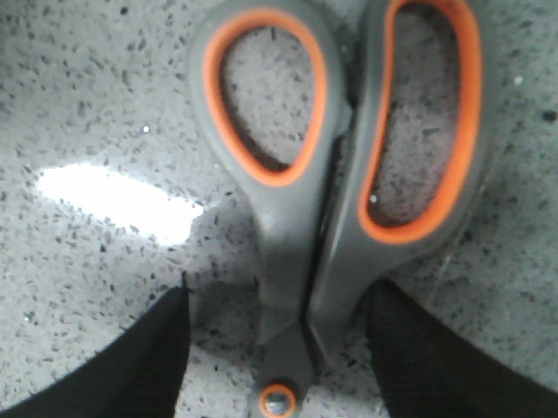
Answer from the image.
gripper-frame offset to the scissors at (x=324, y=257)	right by 11 mm, up by 16 mm, forward by 3 mm
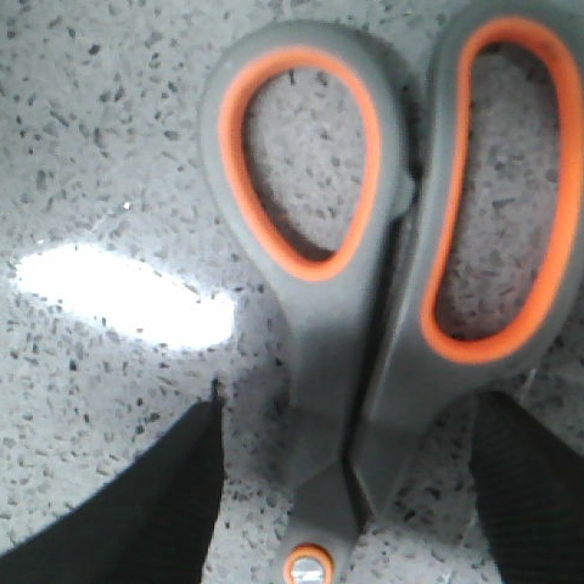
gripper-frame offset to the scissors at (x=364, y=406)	right by 2 mm, up by 4 mm, forward by 6 mm
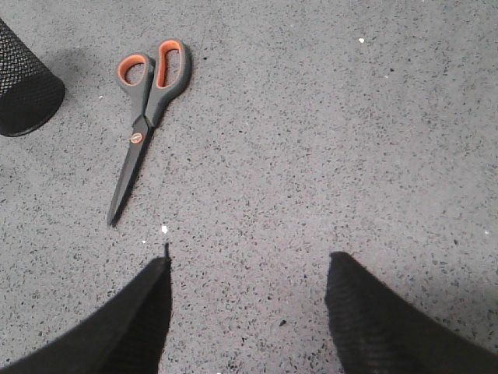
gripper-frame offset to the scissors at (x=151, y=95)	left by 90 mm, up by 19 mm, forward by 262 mm
